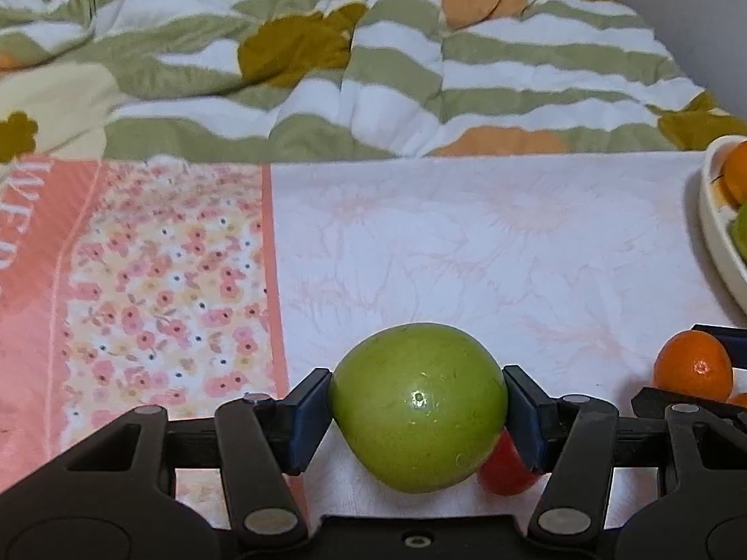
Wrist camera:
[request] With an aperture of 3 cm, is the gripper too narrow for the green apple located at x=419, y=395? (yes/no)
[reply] Yes
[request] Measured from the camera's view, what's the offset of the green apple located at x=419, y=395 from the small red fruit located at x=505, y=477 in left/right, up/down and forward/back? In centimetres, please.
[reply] 3.4 left; 5.2 up; 6.4 back
